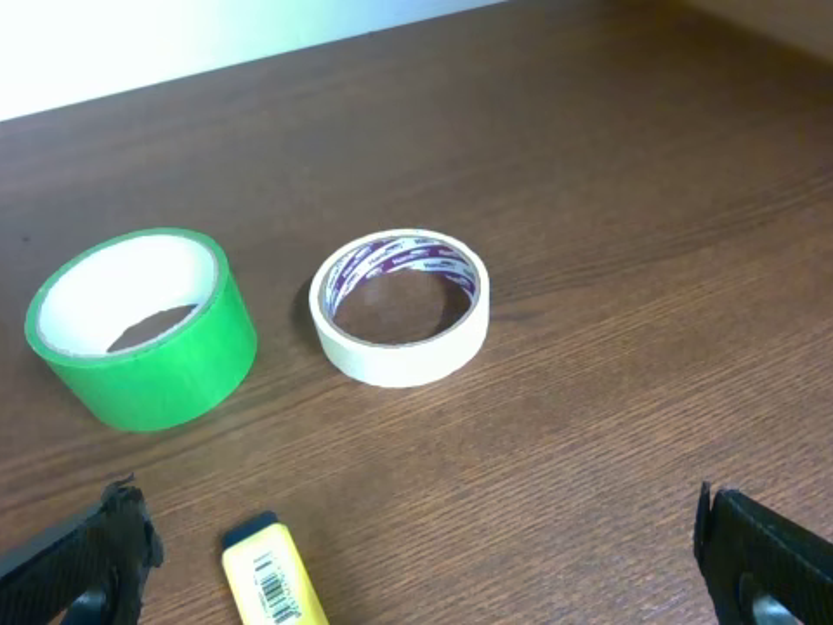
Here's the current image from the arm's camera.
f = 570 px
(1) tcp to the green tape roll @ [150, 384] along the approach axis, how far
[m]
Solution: 0.132 m
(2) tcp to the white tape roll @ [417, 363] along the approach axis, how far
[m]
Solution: 0.156 m
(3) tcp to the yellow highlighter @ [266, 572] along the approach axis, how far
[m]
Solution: 0.071 m
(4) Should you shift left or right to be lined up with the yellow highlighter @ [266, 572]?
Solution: left
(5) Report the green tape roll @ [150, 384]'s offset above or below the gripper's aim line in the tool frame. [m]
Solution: down by 0.057 m
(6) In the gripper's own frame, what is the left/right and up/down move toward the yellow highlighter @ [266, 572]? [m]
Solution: left by 0.058 m / down by 0.097 m
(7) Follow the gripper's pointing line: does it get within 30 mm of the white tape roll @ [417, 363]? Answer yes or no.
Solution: no
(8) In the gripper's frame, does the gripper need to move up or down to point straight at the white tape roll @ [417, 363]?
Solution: down
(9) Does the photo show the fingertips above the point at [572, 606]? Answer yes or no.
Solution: yes
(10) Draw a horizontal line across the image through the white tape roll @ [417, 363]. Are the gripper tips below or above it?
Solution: below
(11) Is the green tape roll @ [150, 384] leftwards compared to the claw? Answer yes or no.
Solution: yes
